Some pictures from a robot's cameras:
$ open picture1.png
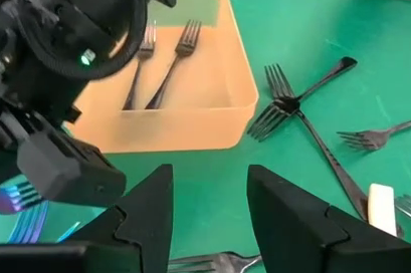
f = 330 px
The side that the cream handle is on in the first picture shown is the right.
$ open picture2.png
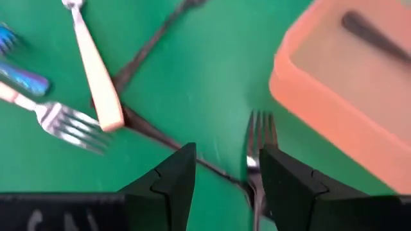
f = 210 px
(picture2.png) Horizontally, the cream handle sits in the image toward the left.
